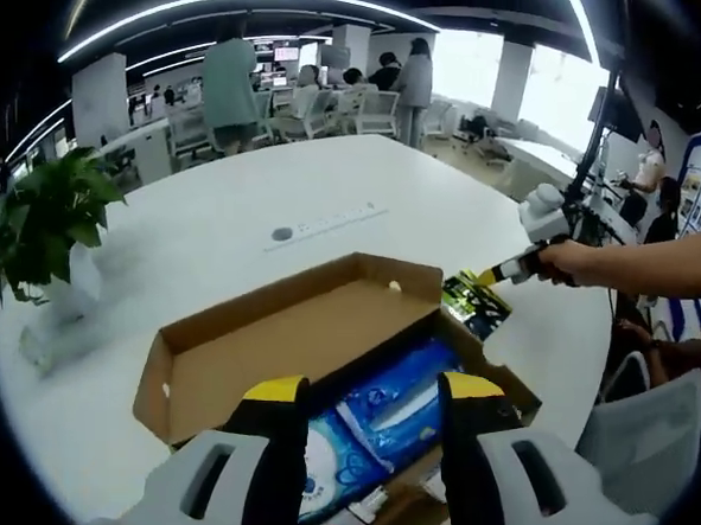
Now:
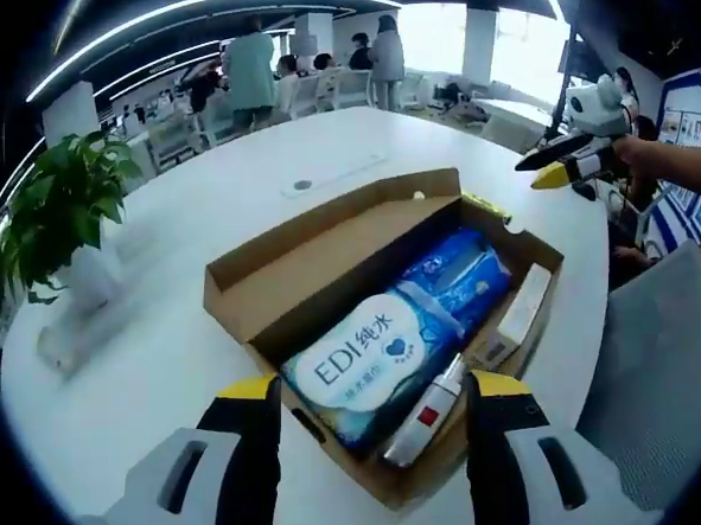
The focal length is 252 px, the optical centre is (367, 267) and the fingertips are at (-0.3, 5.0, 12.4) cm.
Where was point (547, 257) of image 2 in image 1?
[521, 398]
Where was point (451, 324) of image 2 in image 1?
[378, 463]
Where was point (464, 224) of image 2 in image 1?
[437, 335]
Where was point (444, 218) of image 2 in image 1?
[410, 334]
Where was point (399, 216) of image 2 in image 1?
[358, 320]
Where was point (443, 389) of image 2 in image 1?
[354, 515]
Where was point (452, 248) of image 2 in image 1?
[411, 372]
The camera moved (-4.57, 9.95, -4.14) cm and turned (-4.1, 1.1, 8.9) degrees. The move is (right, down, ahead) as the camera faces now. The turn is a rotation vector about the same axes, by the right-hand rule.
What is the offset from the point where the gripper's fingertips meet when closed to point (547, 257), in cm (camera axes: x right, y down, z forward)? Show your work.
Match in image 1: (521, 398)
Lens distortion: too large to triangulate
Estimated depth ≈ 23.5 cm
Right of the camera ≈ 20.7 cm
Down from the camera ≈ -1.2 cm
Offset = (right, down, depth) - fingertips = (20.7, -1.2, 23.5) - (-0.3, 5.0, 12.4) = (21.0, -6.2, 11.1) cm
Would the fingertips close on that exact spot? no
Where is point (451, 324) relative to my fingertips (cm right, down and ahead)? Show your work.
Match in image 1: (378, 463)
Lens distortion: too large to triangulate
Estimated depth ≈ 21.9 cm
Right of the camera ≈ 7.8 cm
Down from the camera ≈ 5.2 cm
Offset = (right, down, depth) - fingertips = (7.8, 5.2, 21.9) - (-0.3, 5.0, 12.4) = (8.1, 0.2, 9.5) cm
Would the fingertips close on that exact spot? no
